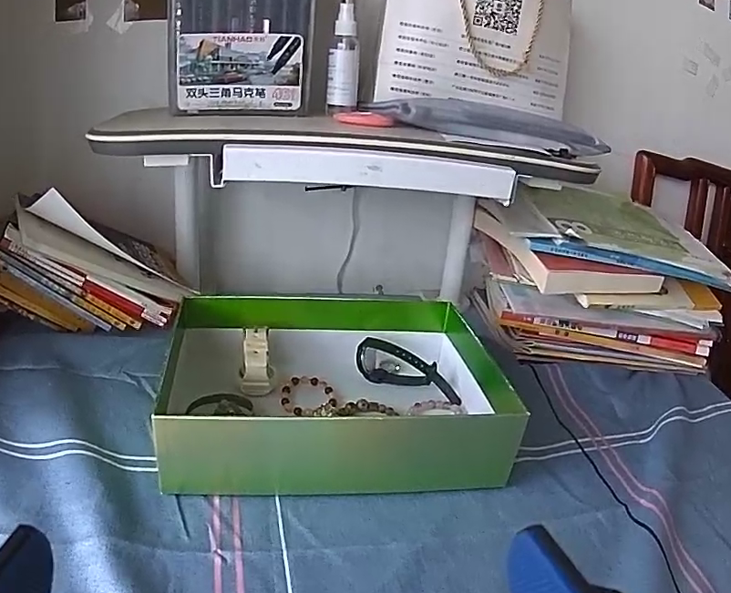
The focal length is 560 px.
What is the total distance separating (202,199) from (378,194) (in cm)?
23.5

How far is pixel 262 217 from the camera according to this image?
73.8 centimetres

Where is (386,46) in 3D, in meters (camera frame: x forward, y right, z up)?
(0.578, 0.030, 0.278)

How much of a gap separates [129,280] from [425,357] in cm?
32.4

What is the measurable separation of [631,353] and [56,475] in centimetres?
63.3

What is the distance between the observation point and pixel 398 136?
19.59 inches

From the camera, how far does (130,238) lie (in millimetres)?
681

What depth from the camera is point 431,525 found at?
387 mm

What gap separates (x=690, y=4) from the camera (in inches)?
28.99

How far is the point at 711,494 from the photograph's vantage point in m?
0.443

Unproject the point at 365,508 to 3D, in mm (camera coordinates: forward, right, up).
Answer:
(396, 2, -157)

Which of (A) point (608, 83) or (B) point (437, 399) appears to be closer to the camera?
(B) point (437, 399)

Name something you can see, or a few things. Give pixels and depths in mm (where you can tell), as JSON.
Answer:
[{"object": "green box", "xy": [338, 451], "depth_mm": 385}, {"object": "red bead bracelet", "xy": [309, 392]}, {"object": "cream watch", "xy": [257, 357], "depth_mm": 481}, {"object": "black band watch", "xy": [400, 364]}, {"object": "small desk", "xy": [341, 142], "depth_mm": 442}]

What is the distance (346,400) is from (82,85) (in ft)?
1.662

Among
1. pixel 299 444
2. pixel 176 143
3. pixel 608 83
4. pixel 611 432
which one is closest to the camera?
pixel 299 444

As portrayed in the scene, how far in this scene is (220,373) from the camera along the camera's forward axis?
20.10 inches

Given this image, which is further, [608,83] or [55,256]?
[608,83]

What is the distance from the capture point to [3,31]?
549 mm
